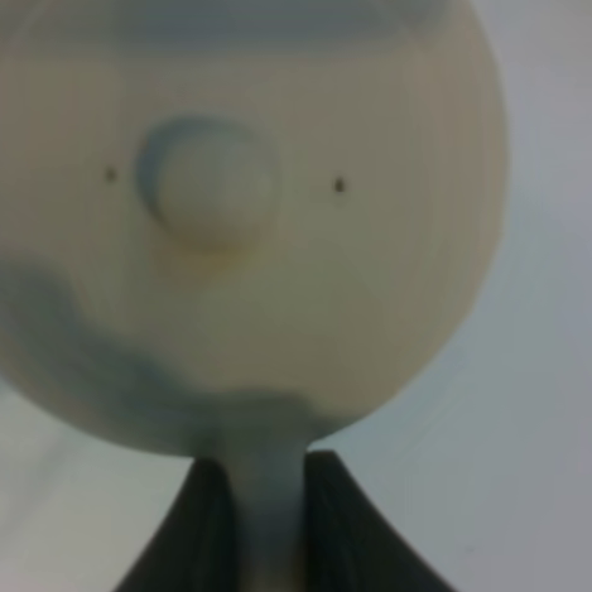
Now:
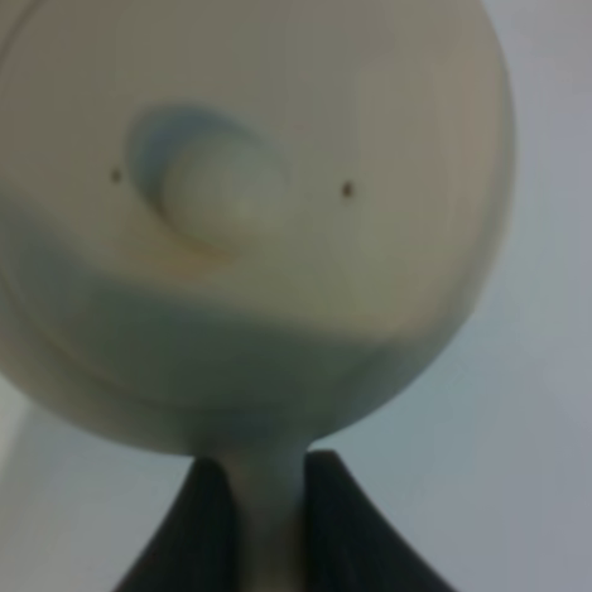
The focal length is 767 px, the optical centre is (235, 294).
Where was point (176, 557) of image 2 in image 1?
on the gripper
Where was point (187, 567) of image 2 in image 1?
on the gripper
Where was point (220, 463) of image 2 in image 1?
on the gripper
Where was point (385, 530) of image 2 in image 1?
on the gripper
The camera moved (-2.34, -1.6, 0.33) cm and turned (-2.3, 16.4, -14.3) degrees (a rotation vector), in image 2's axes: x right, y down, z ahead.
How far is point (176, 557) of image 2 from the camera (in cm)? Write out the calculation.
Match in image 1: it moves with the camera, so can't triangulate
Estimated depth ≈ 8.7 cm
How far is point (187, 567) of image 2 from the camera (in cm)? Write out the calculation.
Match in image 1: it moves with the camera, so can't triangulate
Estimated depth ≈ 8.5 cm
